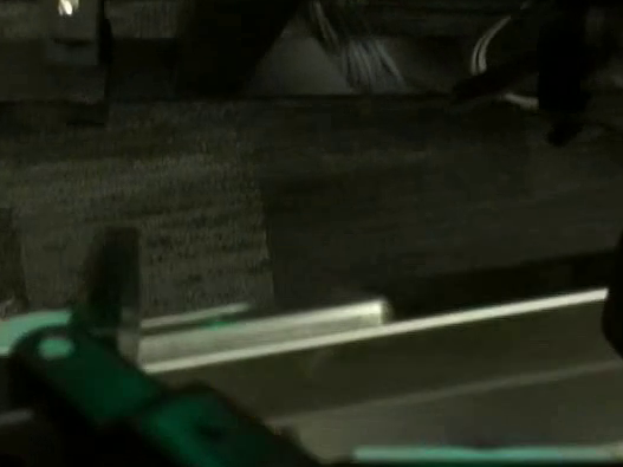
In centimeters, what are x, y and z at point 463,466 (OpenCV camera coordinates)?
(1.7, 2.6, 9.8)

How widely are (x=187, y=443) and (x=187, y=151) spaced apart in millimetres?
1023

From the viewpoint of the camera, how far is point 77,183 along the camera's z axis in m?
1.068

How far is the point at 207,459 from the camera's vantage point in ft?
0.280

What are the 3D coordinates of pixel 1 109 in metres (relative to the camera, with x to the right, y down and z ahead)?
(-0.390, -0.157, 1.058)

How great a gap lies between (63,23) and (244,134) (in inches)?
32.01

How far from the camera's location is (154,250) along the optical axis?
107.8cm

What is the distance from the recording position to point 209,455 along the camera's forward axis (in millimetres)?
86

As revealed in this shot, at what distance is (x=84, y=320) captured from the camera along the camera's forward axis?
0.123m

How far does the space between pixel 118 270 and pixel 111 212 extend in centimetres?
96.3

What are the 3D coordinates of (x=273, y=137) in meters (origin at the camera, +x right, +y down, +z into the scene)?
(-0.050, -0.123, 1.111)

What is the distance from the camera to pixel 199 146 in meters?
1.095

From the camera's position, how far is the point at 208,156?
1.096 metres

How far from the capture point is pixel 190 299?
1.082 m

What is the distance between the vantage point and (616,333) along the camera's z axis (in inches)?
6.57
